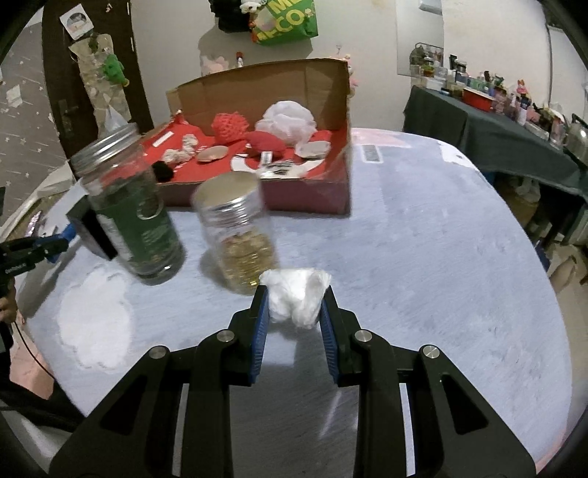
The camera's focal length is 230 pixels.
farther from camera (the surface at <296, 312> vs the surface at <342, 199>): the surface at <342, 199>
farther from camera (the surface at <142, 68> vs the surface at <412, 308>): the surface at <142, 68>
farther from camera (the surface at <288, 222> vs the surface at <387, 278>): the surface at <288, 222>
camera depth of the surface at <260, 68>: 13.0 inches
